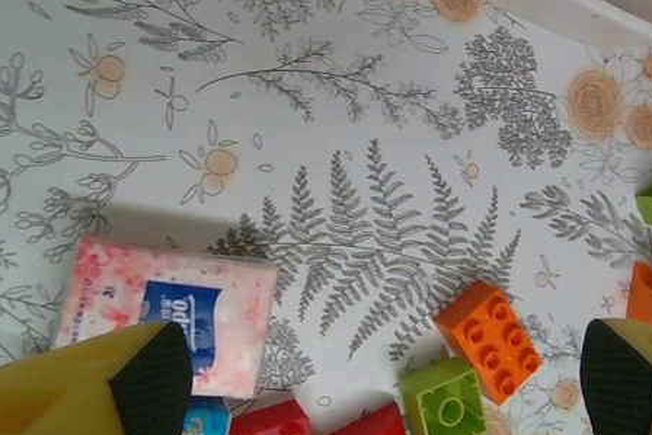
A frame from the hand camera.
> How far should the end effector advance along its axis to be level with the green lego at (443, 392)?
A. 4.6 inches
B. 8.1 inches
A. 4.6 inches
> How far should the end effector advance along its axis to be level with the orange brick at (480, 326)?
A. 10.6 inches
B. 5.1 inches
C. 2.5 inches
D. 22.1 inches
B. 5.1 inches
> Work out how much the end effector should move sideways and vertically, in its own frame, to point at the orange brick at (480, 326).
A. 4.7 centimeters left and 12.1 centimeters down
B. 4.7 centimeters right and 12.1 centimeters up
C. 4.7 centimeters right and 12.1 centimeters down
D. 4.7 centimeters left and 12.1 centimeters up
C. 4.7 centimeters right and 12.1 centimeters down
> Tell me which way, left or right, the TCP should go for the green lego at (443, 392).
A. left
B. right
B. right
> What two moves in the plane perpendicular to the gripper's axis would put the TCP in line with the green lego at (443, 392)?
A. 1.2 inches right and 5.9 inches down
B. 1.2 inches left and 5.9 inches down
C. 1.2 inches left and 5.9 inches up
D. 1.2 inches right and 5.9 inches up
A. 1.2 inches right and 5.9 inches down
